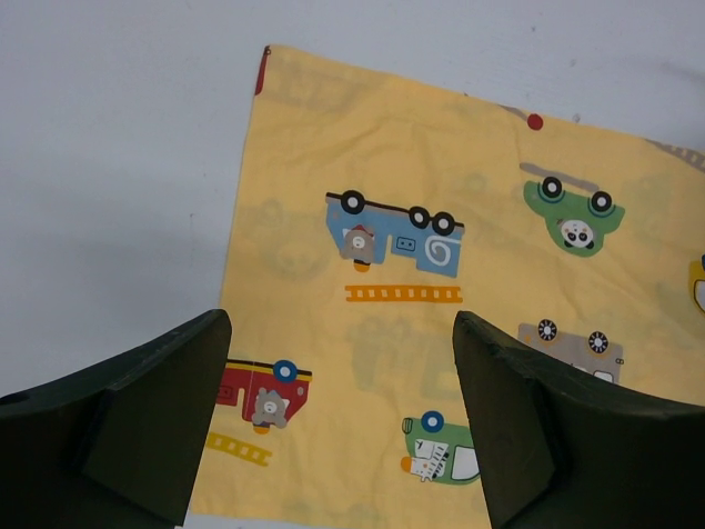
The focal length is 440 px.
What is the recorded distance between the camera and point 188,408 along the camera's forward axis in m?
0.114

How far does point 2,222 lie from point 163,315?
0.130 m

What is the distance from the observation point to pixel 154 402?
96mm

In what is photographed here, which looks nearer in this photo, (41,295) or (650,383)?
(41,295)

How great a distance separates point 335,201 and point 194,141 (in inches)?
4.47

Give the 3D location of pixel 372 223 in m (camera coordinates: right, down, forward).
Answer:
(0.016, -0.031, 0.337)

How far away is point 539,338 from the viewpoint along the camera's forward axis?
355 mm

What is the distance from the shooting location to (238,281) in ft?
1.076

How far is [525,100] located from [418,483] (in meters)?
0.323

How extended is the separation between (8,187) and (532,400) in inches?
14.66

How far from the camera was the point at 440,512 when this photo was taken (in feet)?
1.146

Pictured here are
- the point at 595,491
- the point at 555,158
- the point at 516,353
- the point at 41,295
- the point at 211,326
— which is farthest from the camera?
the point at 555,158

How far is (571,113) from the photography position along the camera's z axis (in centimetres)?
35.5

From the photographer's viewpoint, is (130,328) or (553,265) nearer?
(130,328)

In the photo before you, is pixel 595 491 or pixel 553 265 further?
pixel 553 265

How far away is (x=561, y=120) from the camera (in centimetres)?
35.5

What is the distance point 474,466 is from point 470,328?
10.88 inches

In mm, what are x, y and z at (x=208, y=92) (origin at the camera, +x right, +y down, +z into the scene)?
(-108, -128, 324)

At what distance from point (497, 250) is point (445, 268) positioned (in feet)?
0.151

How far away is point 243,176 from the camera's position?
0.327 meters

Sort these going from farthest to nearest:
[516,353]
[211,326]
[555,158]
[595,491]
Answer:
[555,158], [211,326], [516,353], [595,491]

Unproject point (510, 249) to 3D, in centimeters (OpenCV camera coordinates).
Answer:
(12.8, -1.2, 35.1)

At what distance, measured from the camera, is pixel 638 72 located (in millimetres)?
362
